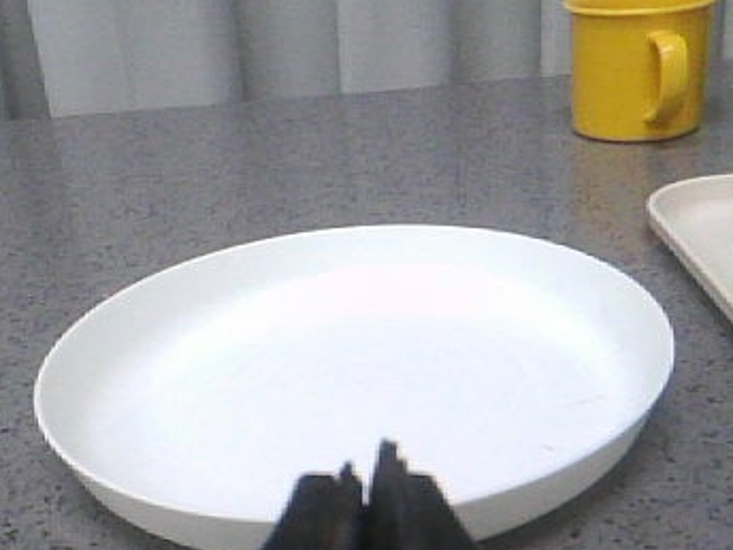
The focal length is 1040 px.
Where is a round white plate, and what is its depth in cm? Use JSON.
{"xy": [356, 376], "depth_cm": 33.1}
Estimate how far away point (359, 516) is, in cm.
11.4
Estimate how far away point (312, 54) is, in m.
0.714
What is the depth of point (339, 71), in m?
0.714
